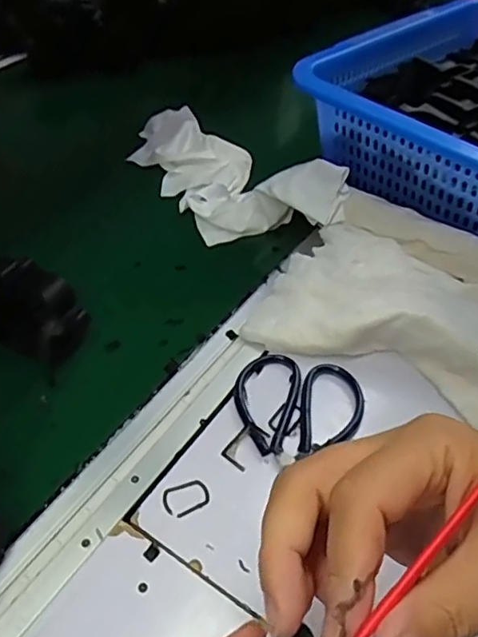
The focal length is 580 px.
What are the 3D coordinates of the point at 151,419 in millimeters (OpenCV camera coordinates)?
(-58, 66, 376)

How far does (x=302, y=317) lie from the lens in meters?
0.41

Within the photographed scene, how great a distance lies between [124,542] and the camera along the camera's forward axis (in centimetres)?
31.6

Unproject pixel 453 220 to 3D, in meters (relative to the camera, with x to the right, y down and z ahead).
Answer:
(0.163, -0.075, 0.446)

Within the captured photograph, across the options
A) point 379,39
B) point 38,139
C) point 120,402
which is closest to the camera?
point 120,402

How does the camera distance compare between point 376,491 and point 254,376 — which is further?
point 254,376

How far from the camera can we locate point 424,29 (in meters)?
0.56

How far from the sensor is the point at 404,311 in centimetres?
38.7

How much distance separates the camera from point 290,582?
0.627 ft

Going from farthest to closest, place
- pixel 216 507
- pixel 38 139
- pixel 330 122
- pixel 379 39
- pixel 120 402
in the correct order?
pixel 38 139 → pixel 379 39 → pixel 330 122 → pixel 120 402 → pixel 216 507

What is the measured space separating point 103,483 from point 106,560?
4.6 centimetres

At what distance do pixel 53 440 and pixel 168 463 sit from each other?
77mm

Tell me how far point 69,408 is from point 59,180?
0.42 m

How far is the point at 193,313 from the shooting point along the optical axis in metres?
0.45

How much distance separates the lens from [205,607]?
0.30m

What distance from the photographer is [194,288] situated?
1.548ft

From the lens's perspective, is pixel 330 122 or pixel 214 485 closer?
pixel 214 485

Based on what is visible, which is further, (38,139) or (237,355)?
(38,139)

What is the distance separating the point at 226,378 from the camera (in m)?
0.39

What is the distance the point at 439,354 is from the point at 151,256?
24.6cm

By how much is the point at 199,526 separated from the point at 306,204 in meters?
0.27

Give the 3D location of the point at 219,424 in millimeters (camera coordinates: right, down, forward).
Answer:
(-13, 68, 369)

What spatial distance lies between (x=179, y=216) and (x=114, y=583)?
330mm
